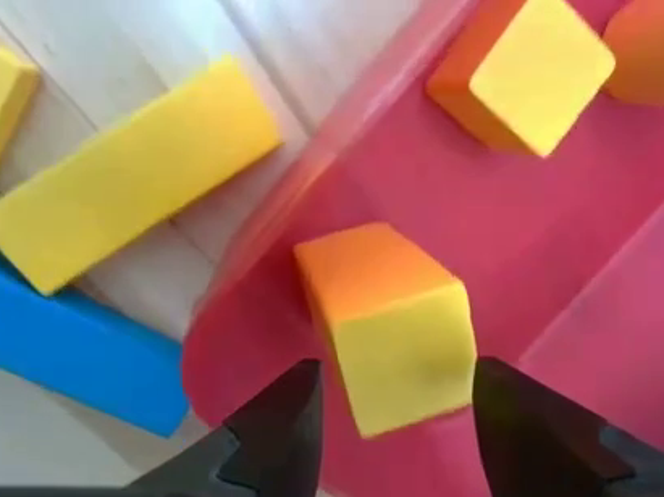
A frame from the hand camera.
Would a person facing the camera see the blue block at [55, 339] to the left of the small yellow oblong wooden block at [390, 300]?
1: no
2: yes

1

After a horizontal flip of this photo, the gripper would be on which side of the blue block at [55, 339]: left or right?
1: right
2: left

2

